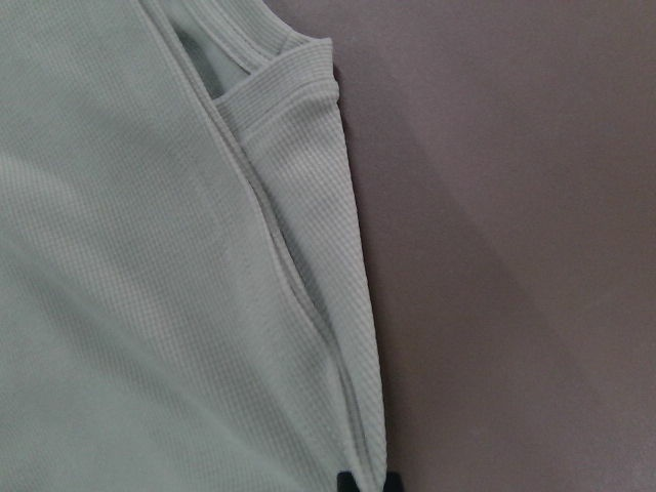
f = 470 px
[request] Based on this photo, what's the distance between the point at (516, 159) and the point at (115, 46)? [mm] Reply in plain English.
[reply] The point at (516, 159) and the point at (115, 46) sit about 171mm from each other.
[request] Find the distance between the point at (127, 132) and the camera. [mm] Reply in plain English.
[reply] In camera coordinates, the point at (127, 132) has a depth of 202mm.
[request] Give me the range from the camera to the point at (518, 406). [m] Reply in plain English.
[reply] The depth of the point at (518, 406) is 0.185m.
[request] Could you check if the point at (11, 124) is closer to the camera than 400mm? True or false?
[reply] true
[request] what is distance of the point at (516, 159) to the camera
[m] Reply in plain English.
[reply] The camera sees the point at (516, 159) at a depth of 0.180m.
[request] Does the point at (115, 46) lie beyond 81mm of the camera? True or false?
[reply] true
